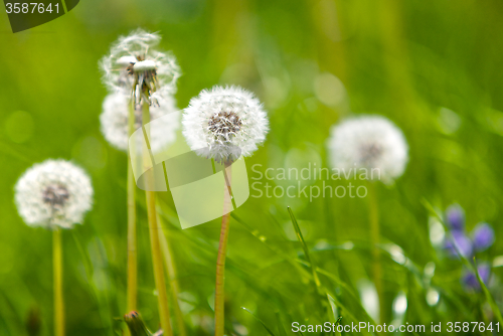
1. The dandelion seed located at (224, 123) and the dandelion stem located at (132, 225): distance? Answer in cm. Round it.
9 cm
2. Looking at the picture, what's the actual width of the dandelion seed located at (224, 123)? Answer in cm. Round it.
4 cm
